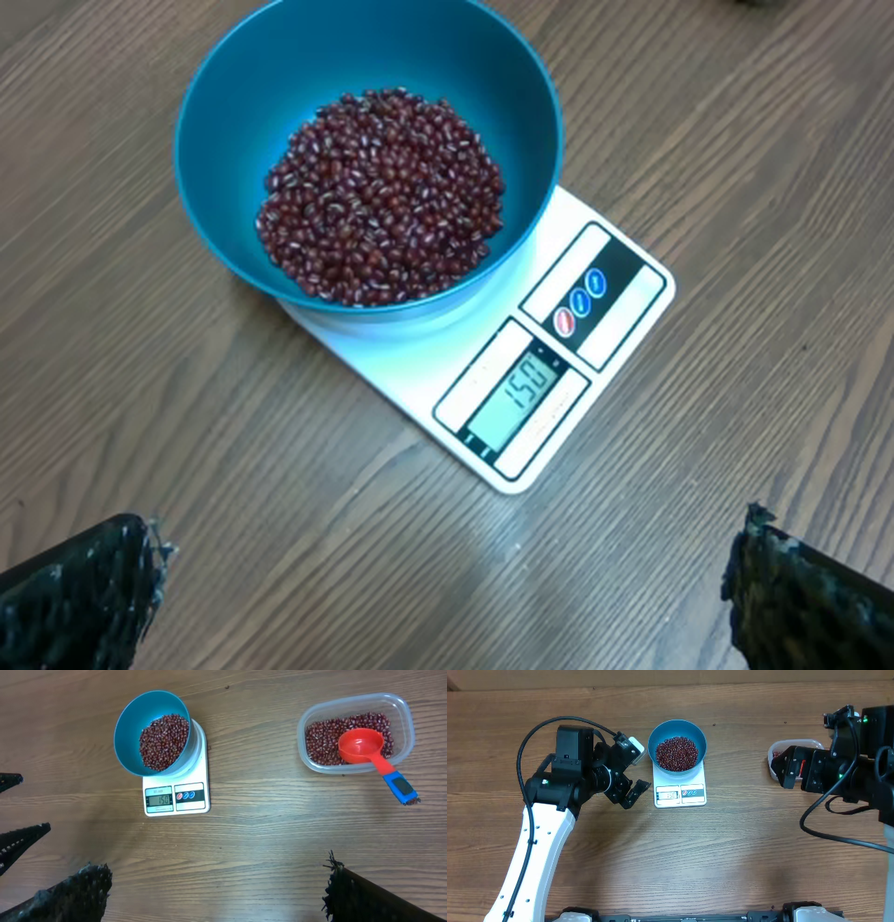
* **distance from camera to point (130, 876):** 52 centimeters
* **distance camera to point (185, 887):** 47 centimeters
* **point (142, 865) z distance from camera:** 51 centimeters
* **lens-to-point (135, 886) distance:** 51 centimeters
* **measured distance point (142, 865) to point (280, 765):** 37 centimeters
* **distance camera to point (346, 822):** 40 centimeters
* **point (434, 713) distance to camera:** 38 centimeters
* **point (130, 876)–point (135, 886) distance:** 3 centimeters
